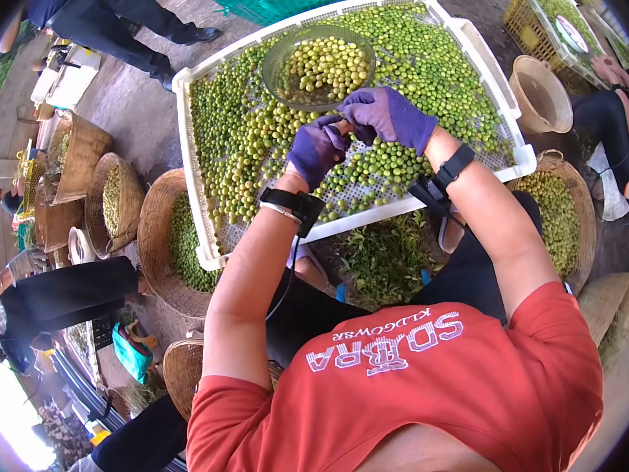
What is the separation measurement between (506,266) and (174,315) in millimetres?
1280

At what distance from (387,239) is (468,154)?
524 millimetres

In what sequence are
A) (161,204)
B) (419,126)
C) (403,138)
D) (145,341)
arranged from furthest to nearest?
(145,341)
(161,204)
(403,138)
(419,126)

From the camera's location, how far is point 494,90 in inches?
14.17

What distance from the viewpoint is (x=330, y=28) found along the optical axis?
0.440 meters

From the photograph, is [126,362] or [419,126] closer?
[419,126]

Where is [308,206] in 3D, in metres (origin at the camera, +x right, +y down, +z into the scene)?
(-0.009, -0.043, 0.355)

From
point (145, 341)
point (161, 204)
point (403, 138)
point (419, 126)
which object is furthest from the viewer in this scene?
point (145, 341)

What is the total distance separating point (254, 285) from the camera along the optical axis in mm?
299

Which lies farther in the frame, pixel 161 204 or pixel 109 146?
pixel 109 146

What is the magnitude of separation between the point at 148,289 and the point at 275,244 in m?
1.010

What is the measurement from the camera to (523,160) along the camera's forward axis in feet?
1.176

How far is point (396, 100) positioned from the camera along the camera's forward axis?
0.890 feet

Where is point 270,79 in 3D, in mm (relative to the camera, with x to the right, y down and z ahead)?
(-106, -377, 486)

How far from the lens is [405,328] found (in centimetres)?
24.9

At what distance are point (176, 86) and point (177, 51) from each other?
86.7 cm

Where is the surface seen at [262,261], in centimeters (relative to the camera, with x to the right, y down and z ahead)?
(-6.6, 3.3, 30.5)

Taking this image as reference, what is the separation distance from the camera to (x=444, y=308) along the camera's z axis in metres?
0.246

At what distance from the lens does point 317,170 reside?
33.4cm

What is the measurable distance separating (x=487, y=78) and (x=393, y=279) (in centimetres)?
66.1

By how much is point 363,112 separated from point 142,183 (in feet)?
4.057

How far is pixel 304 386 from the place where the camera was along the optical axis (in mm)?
210
